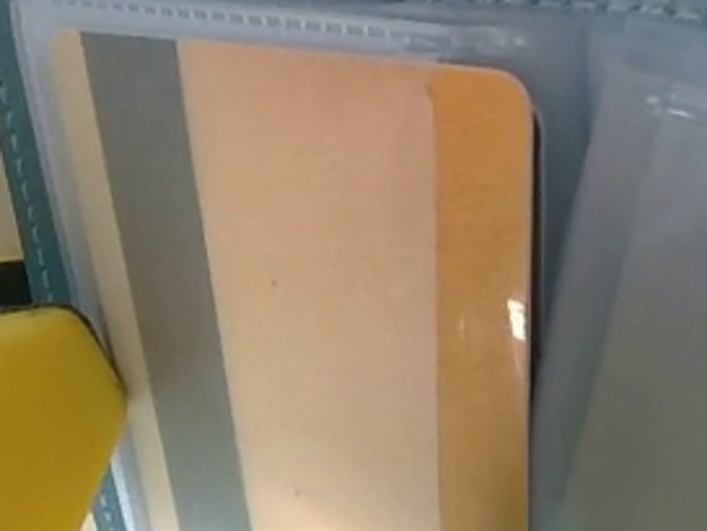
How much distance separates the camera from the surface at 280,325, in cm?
10.5 centimetres.
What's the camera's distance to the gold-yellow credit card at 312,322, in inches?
4.0 inches.
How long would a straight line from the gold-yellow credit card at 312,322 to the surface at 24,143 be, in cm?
4.3 centimetres.
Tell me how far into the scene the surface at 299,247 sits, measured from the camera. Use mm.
99 millimetres.
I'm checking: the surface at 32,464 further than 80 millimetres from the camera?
Yes.
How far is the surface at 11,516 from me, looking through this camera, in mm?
103 millimetres.
